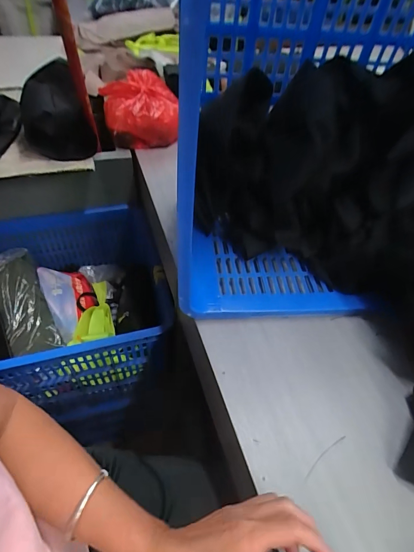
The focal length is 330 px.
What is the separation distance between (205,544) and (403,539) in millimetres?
213

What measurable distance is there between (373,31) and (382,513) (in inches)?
25.05

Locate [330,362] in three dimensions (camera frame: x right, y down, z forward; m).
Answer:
(0.178, 0.125, 0.473)

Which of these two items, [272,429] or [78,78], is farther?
[78,78]

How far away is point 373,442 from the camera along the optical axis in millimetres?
400

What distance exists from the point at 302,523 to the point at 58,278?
0.80m

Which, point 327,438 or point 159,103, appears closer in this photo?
point 327,438

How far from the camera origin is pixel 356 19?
0.48m

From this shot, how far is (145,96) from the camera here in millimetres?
787

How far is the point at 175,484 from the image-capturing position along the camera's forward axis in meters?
0.44

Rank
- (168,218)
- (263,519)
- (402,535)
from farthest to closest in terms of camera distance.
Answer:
(168,218)
(402,535)
(263,519)

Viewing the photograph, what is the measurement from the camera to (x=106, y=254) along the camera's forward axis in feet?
3.11

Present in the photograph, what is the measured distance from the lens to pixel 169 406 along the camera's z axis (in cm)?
86.1

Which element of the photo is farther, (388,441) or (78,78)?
(78,78)

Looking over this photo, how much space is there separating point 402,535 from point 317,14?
2.146ft

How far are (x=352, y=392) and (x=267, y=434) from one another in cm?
13.8

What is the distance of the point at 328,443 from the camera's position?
1.302 feet

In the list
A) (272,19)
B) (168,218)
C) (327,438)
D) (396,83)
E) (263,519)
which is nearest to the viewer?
(263,519)

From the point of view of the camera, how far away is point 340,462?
382mm

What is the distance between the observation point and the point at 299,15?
476 mm

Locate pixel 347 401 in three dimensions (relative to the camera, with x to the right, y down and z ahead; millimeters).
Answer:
(188, 168, 438)

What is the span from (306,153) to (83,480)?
50.6 cm

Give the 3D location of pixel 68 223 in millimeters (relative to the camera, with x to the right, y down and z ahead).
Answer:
(-358, -136, 846)
